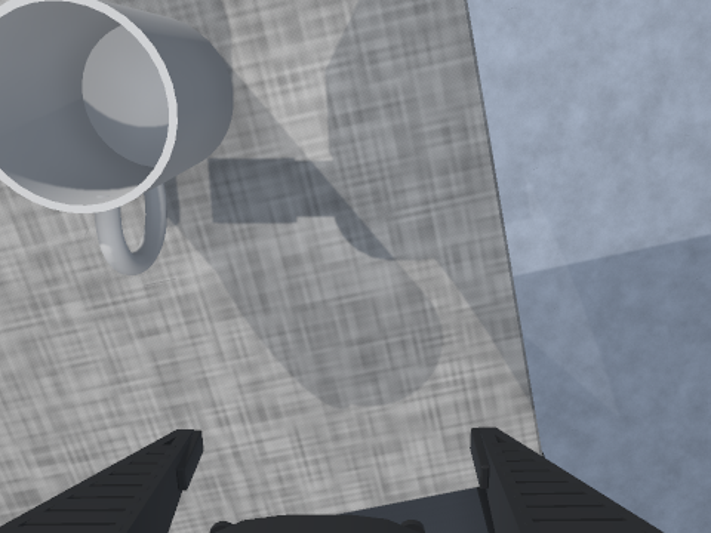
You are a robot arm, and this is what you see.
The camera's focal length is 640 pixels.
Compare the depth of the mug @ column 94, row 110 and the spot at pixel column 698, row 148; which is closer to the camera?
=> the mug @ column 94, row 110
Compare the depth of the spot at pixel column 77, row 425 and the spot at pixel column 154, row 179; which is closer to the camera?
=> the spot at pixel column 154, row 179
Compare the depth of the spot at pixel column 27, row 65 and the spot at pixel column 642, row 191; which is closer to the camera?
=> the spot at pixel column 27, row 65
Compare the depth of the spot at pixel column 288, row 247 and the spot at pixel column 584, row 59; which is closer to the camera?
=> the spot at pixel column 288, row 247
